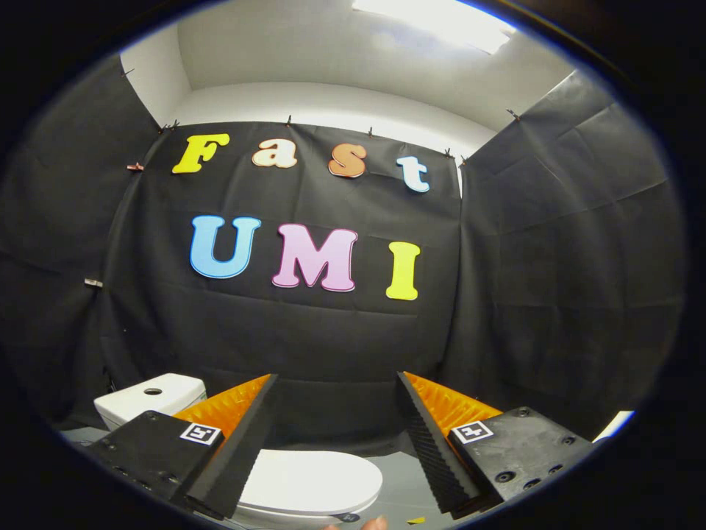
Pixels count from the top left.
[INFO] the spot at pixel x=362, y=109 depth value: 1458 mm
[INFO] closer to viewer the spot at pixel x=434, y=222 vs the spot at pixel x=220, y=249: the spot at pixel x=220, y=249
[INFO] the spot at pixel x=359, y=356 depth from viewpoint: 944 mm
